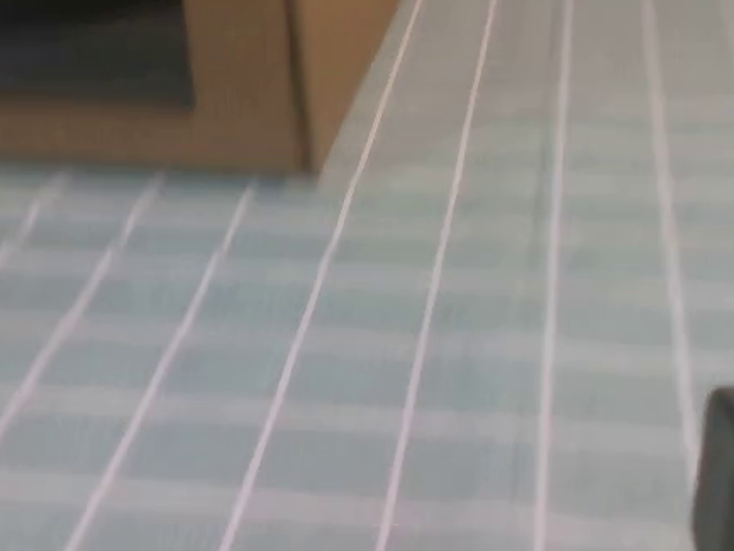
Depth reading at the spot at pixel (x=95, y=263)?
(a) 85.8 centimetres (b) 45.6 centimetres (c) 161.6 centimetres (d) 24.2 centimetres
b
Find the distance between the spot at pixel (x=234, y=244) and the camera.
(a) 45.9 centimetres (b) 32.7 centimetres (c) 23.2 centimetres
a
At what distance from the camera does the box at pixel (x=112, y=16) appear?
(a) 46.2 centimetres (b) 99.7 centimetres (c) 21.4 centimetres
a
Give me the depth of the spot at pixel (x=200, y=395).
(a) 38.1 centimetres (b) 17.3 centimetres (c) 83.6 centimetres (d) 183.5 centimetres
a
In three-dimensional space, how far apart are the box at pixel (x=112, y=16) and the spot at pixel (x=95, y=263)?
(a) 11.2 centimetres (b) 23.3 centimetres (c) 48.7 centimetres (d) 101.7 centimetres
a
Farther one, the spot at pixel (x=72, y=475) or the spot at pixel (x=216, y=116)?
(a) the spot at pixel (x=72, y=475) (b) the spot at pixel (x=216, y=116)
b
